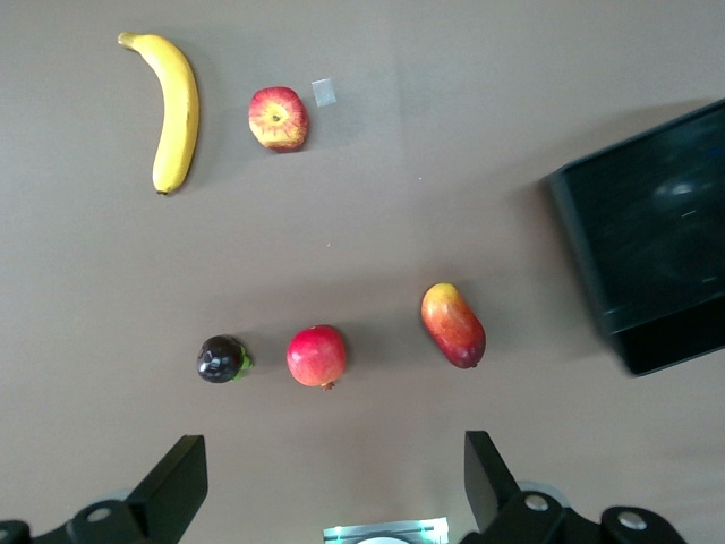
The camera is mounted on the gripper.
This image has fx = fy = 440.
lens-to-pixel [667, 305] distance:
60.4 cm
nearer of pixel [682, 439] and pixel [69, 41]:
pixel [69, 41]
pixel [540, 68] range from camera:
53.7 cm
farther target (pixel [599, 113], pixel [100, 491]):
pixel [100, 491]
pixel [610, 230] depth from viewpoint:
58.1 cm
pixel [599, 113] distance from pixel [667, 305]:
28.0 cm
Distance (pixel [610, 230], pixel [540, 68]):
22.8 cm
